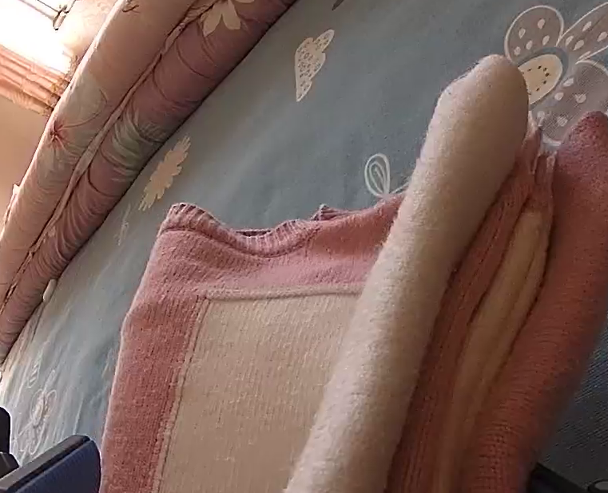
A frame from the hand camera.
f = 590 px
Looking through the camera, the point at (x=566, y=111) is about 12.1 in away.
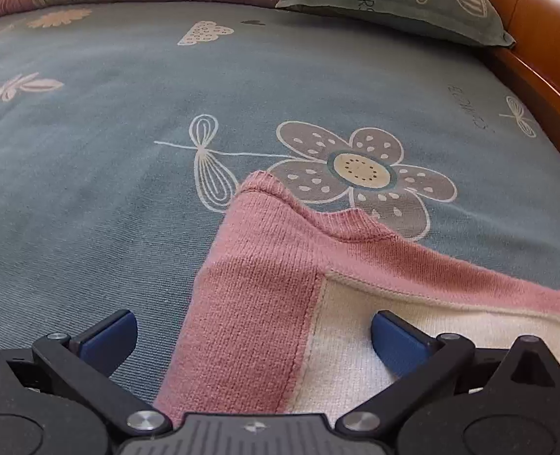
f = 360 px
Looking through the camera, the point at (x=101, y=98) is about 12.9 in away.
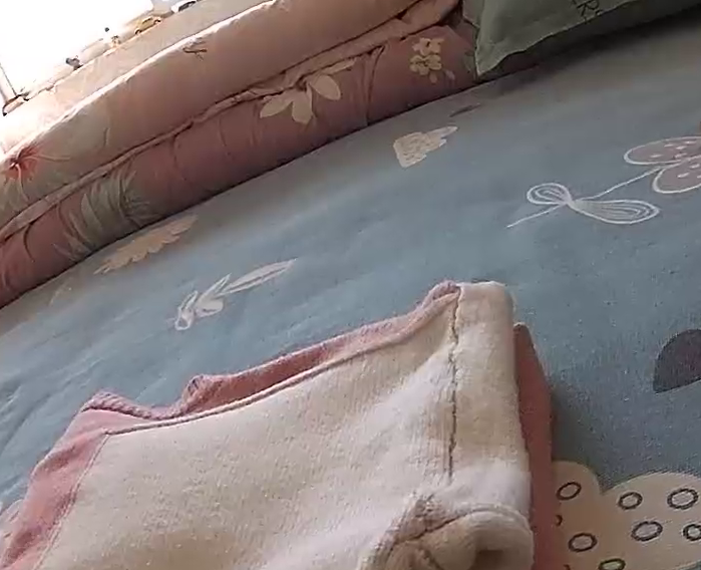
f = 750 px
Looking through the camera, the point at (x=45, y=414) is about 21.8 in away.
